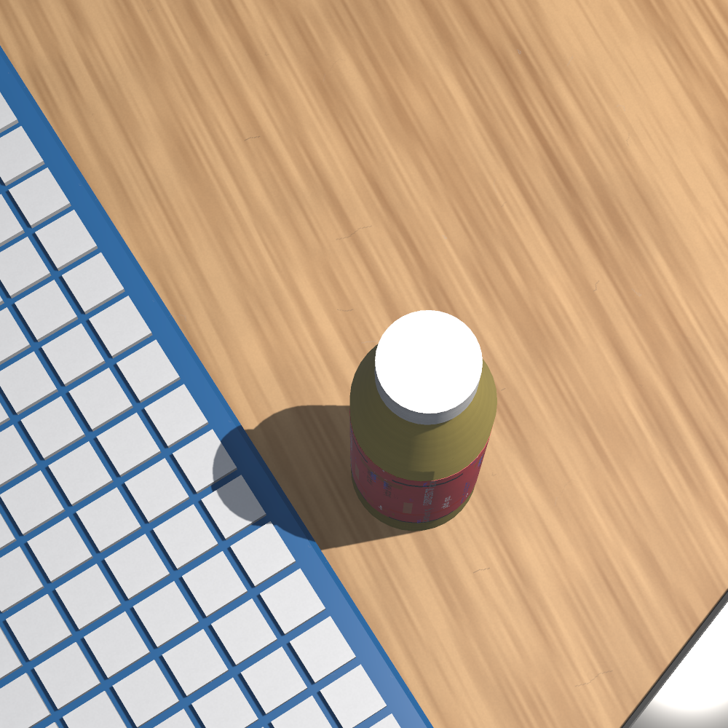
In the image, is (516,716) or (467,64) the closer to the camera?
(516,716)

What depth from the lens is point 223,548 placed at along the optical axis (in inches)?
24.40

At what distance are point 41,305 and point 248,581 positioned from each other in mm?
122

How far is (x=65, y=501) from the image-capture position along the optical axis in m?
0.624

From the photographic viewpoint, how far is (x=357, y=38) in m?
0.687

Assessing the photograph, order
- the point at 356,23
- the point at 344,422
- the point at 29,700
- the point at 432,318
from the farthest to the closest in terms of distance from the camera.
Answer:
the point at 356,23
the point at 344,422
the point at 29,700
the point at 432,318

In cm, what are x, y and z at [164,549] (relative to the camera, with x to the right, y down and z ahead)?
(-6.8, 6.3, 62.0)

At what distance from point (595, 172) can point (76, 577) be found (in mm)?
238

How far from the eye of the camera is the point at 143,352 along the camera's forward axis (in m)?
0.635

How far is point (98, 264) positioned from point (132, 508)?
0.088m

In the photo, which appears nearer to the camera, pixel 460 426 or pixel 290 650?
pixel 460 426

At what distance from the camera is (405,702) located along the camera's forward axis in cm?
60.6

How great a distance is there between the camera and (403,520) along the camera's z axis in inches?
24.34

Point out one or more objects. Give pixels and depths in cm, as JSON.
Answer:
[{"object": "bottle", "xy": [420, 421], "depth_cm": 51.5}]

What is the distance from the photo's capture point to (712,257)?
66.4 centimetres

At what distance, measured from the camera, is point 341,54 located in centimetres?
68.5

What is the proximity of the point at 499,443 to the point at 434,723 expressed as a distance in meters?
0.100

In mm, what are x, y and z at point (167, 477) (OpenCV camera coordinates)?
(-67, 39, 623)
